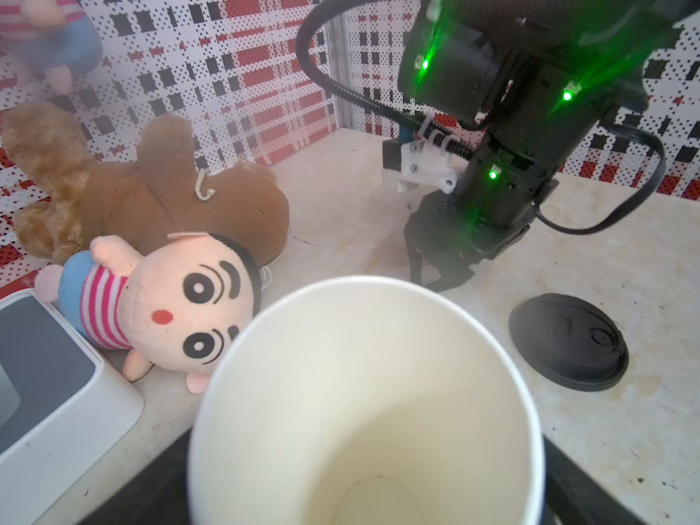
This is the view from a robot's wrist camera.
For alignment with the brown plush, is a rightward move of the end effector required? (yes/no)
No.
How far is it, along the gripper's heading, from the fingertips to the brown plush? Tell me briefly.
About 22.2 cm.
